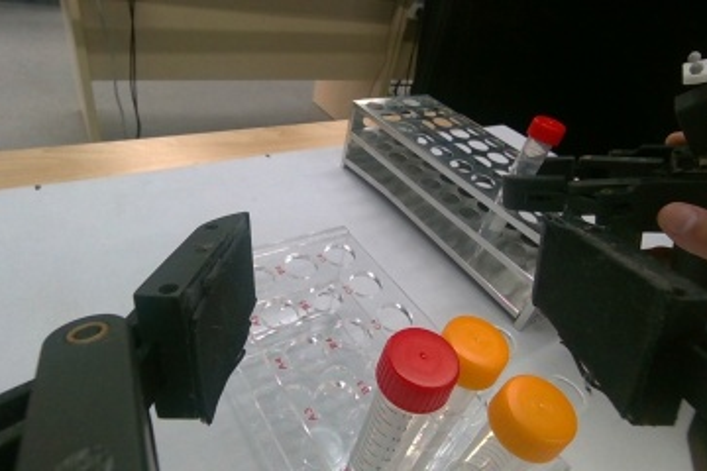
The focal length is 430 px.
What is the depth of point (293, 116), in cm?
222.6
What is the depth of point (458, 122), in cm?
41.6
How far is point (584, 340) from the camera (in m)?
0.085
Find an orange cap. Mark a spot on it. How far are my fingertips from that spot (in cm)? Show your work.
Where the fingertips would meet: pixel (389, 243), depth ≈ 11.2 cm
Orange cap: pixel (478, 340), depth ≈ 12.7 cm
Forward = object depth − fingertip depth = 12.7 − 11.2 = 1.5 cm
Right of the fingertips ≈ 2.8 cm
Down from the fingertips ≈ 2.9 cm
Total distance = √(forward² + right² + down²) = √(1.5² + 2.8² + 2.9²) = 4.3 cm
